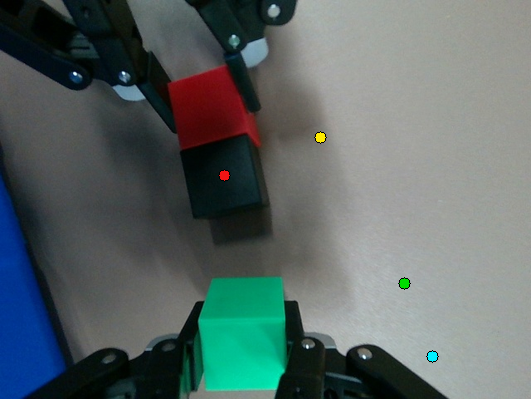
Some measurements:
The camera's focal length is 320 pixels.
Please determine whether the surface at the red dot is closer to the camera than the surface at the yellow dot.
yes
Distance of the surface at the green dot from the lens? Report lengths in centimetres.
17.8cm
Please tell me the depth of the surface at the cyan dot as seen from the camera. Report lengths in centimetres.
17.6cm
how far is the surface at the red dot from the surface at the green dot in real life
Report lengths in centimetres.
11.5cm
